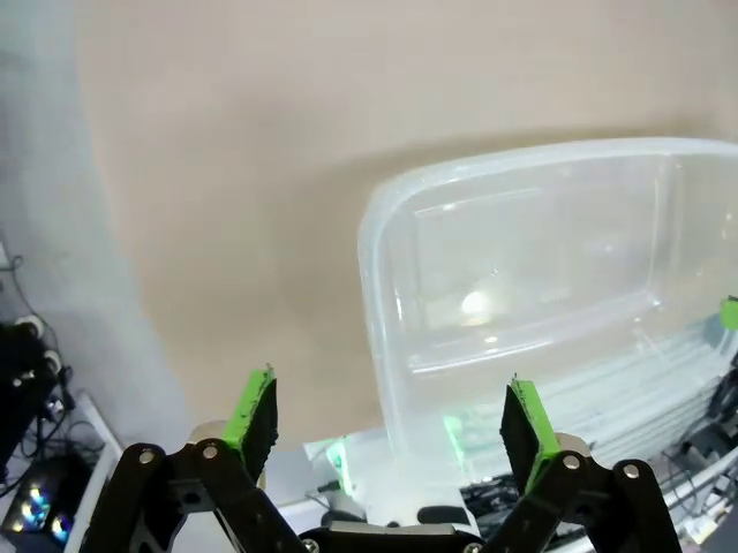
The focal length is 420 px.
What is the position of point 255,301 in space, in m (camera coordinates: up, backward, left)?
(-0.012, -0.300, 0.076)

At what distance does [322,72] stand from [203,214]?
0.409ft

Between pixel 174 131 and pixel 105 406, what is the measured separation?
1.162 m

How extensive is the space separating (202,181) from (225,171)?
0.017m

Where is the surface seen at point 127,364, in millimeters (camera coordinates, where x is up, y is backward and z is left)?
(-227, -1059, 665)

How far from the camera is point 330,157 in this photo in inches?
10.90

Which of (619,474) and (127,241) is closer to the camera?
(619,474)

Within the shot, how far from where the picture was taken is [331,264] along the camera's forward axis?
0.304 meters

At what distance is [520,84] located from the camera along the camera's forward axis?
0.285 metres

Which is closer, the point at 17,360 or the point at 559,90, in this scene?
the point at 559,90

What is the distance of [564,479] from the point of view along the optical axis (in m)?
0.087

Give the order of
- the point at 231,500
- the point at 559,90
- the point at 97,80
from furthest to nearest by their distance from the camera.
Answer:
the point at 559,90
the point at 97,80
the point at 231,500

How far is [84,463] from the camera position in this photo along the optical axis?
115.0 centimetres

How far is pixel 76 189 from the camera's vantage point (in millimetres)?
863

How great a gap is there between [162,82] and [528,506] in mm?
287

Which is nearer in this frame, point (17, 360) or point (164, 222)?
point (164, 222)

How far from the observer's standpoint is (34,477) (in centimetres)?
107.5

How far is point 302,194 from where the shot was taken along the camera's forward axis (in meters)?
0.281

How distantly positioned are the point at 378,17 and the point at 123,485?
0.289 metres

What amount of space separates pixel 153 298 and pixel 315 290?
119 mm

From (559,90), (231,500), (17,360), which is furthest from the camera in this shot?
(17,360)

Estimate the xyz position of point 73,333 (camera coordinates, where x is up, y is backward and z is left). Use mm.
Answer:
(-135, -978, 803)

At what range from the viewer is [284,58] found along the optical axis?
0.798ft
